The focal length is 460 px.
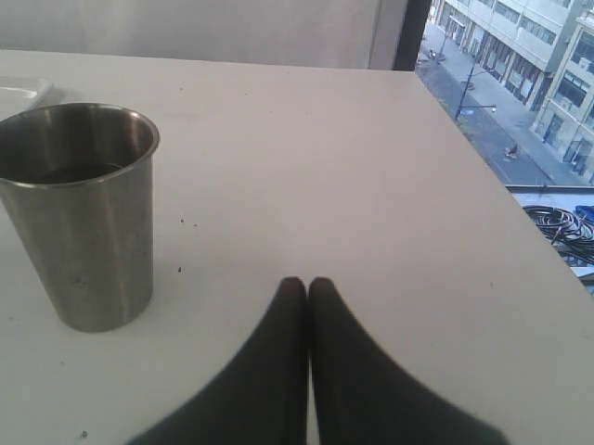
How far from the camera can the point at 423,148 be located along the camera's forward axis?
1.771 feet

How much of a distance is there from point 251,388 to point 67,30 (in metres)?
0.860

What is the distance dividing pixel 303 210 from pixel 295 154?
4.11 inches

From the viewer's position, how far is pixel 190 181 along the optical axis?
0.450 meters

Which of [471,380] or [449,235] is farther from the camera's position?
[449,235]

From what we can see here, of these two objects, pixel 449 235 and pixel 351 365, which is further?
pixel 449 235

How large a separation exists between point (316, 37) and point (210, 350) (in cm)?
68.9

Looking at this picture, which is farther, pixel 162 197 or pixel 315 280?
pixel 162 197

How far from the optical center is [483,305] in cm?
34.5

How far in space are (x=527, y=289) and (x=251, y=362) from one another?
13.49 inches

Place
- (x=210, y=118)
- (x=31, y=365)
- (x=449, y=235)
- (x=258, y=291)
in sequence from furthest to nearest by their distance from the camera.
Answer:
(x=210, y=118) > (x=449, y=235) > (x=258, y=291) > (x=31, y=365)

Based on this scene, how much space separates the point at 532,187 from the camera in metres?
1.438

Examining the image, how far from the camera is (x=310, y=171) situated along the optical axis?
1.576 feet

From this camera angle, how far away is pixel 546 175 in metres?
1.854

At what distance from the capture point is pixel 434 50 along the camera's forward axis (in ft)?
7.607

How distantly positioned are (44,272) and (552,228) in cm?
128.5

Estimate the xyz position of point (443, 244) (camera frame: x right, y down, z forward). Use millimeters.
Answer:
(128, 36, 400)

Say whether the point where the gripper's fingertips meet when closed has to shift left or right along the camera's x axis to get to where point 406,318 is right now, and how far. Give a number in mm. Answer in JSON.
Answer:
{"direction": "right", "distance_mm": 77}

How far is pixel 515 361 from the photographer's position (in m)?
0.307

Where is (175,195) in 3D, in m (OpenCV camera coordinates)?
(-0.112, -0.008, 0.429)

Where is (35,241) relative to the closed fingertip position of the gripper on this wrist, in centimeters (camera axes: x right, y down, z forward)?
(-14.3, -1.3, 13.1)

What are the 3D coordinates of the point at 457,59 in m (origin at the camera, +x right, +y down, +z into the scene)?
(0.783, -0.699, 2.240)

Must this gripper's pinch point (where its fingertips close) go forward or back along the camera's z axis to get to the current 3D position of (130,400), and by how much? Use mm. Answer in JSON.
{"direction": "forward", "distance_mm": 146}

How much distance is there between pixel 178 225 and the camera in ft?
1.290

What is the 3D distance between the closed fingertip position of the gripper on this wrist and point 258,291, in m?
0.223

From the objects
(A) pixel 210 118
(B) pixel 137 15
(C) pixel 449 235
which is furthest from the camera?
(B) pixel 137 15

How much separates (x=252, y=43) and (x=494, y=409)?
0.719 metres
